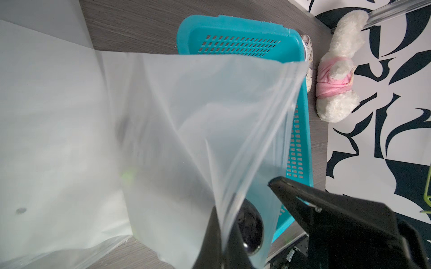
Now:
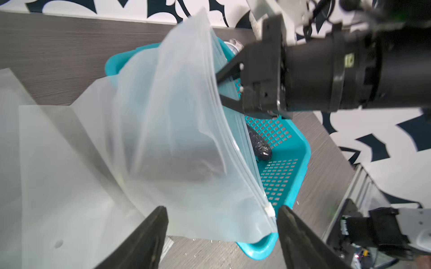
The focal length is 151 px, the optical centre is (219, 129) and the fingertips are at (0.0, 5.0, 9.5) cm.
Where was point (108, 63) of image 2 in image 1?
[183, 24]
